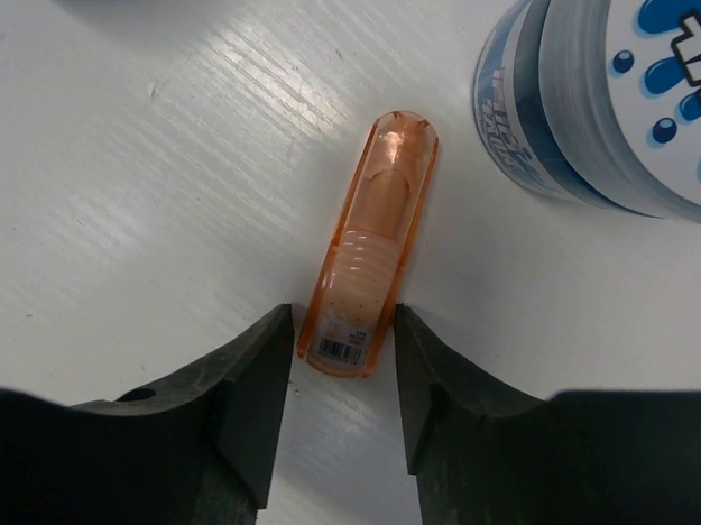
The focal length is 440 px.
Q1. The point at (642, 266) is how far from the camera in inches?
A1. About 5.6 inches

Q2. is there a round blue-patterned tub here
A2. Yep

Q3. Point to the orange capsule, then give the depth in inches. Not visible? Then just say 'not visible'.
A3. (370, 246), 5.3 inches

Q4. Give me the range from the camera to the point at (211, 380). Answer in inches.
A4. About 3.3 inches

